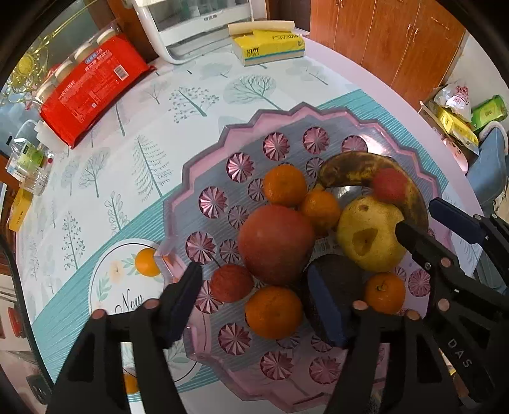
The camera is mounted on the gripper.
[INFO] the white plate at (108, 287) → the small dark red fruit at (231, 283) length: 20.0 centimeters
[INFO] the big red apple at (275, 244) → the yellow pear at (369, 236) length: 7.8 centimeters
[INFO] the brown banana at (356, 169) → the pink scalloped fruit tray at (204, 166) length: 13.8 centimeters
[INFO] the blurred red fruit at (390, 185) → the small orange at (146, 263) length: 24.1 centimeters
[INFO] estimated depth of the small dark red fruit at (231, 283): 13.7 centimeters
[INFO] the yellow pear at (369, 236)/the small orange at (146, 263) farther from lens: The small orange
